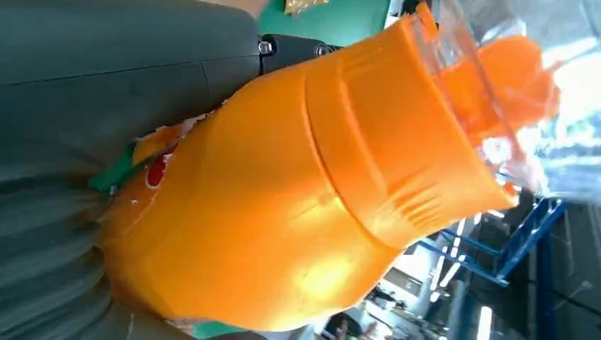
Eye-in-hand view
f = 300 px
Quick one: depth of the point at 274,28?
40.6 centimeters

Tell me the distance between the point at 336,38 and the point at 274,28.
20.4 centimeters

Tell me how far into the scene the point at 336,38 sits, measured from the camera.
57.4 centimeters

